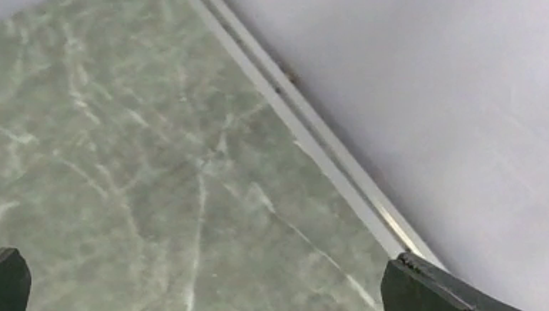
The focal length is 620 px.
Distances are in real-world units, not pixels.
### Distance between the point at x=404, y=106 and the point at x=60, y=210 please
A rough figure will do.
About 29 centimetres.

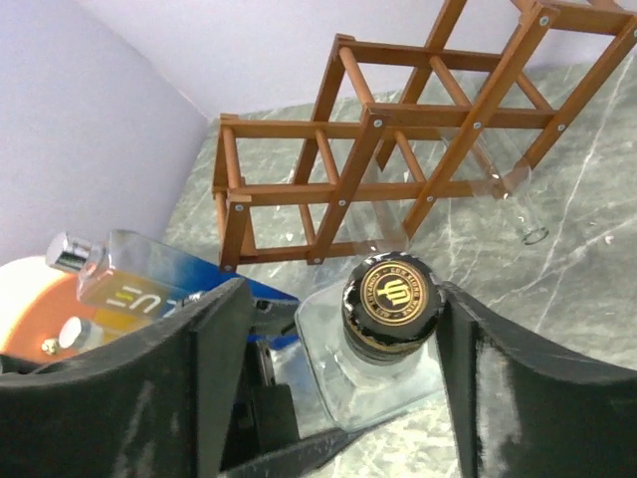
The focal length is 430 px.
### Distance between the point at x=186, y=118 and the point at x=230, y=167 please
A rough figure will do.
About 57 centimetres.

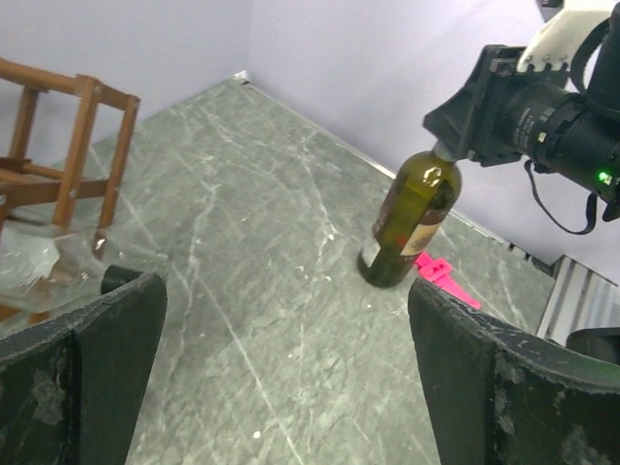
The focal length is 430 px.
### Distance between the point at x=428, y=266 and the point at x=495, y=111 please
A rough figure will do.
About 32 centimetres.

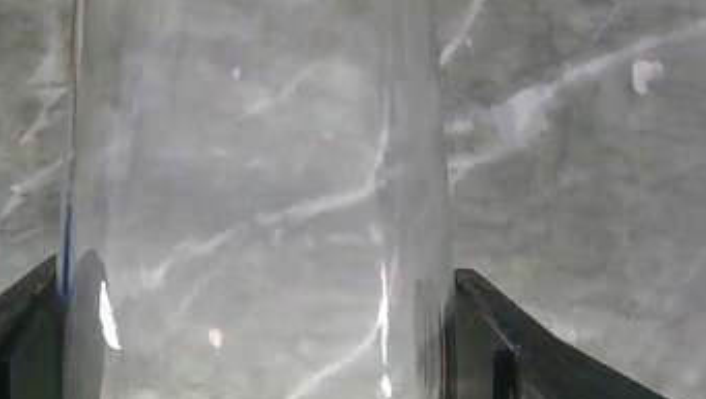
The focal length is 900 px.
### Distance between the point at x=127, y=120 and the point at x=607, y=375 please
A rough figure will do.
About 8 centimetres.

